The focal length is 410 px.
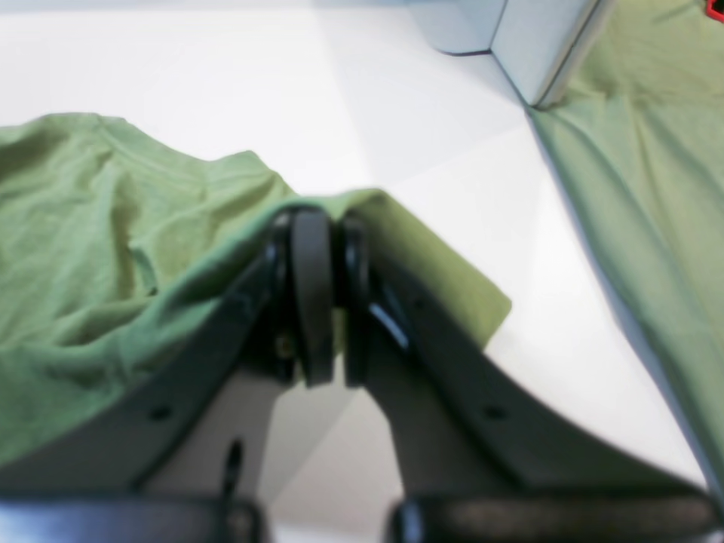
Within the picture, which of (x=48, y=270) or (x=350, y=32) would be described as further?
(x=350, y=32)

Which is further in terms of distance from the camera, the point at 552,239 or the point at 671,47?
the point at 671,47

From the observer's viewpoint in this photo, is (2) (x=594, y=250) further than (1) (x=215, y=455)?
Yes

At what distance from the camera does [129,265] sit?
0.777 ft

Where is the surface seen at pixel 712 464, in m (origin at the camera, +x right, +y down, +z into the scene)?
(0.200, 0.111, 0.249)

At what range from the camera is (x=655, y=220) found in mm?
332

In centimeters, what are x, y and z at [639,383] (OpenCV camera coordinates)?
(17.2, 7.0, 27.0)

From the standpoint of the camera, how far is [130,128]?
0.962 ft

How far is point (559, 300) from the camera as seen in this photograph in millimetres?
294

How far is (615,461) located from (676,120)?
478 mm

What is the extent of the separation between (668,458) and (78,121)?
44.3 centimetres

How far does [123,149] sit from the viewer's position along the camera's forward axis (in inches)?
11.12

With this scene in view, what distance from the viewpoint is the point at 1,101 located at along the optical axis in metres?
0.324

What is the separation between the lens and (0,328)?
210 millimetres

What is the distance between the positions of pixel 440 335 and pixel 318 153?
0.289 metres

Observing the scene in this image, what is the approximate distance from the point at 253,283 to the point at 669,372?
292 mm

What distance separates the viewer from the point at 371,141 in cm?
35.3

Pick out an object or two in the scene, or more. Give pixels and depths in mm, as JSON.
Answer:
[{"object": "shirt", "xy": [38, 249], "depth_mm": 235}]
